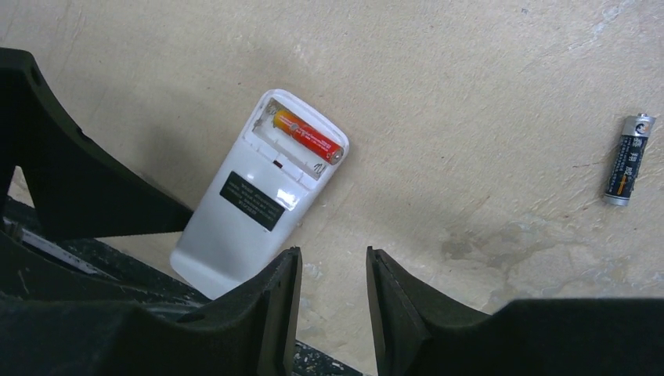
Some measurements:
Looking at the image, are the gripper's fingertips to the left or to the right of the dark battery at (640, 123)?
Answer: left
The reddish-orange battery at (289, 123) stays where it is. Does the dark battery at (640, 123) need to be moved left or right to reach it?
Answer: left
